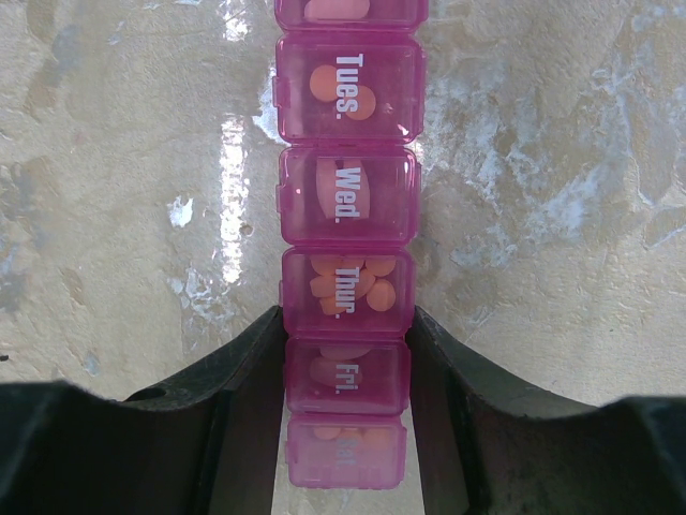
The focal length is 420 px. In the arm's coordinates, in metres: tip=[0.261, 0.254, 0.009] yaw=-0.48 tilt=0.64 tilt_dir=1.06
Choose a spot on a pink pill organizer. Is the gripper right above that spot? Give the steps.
Pink pill organizer: pixel (334, 451)
Where the gripper would land: (347, 314)
Offset right in the picture ≈ -0.005 m
Offset up in the picture ≈ -0.040 m
Picture right, in the arm's axes = (cos(yaw), sin(yaw)) = (cos(-0.48), sin(-0.48)) = (0.887, -0.462)
Picture up, in the arm's axes = (-sin(yaw), cos(yaw)) = (0.462, 0.887)
Move = offset right × picture right + offset up × picture up = -0.005 × (0.887, -0.462) + (-0.040) × (0.462, 0.887) = (-0.023, -0.033) m
Goal = tip + move = (0.261, 0.254) + (-0.023, -0.033) = (0.238, 0.221) m
Distance to move = √((-0.023)² + (-0.033)²) = 0.040 m
Lined up (within 0.02 m)? 0.040 ≥ 0.02, so no
